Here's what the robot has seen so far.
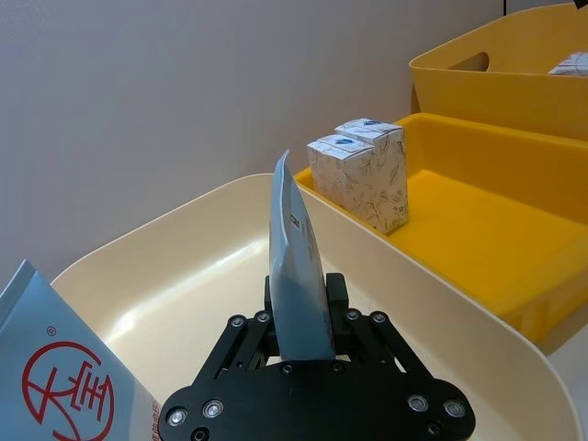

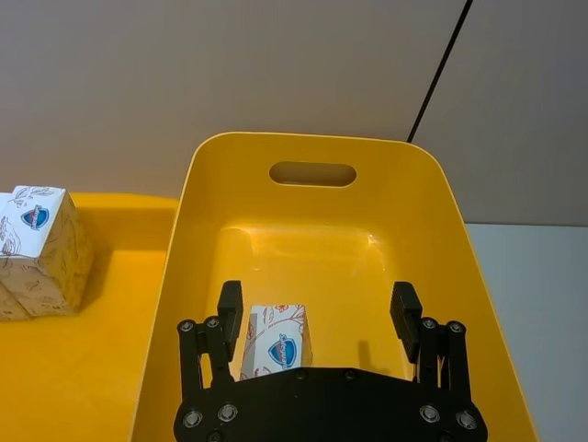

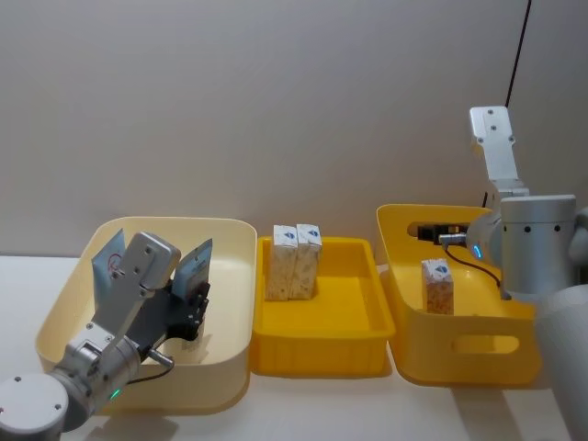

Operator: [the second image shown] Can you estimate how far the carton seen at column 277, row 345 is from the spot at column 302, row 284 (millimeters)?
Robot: ~142 mm
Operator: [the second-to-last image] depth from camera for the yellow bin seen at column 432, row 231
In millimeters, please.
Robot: ~305 mm
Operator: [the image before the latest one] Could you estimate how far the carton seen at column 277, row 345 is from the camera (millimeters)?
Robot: ~213 mm
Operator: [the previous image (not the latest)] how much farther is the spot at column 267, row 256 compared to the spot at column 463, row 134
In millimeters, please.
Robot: ~58 mm
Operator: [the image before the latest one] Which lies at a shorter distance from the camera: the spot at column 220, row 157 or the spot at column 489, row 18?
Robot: the spot at column 489, row 18
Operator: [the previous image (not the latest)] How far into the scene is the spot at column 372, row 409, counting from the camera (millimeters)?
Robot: ~107 mm
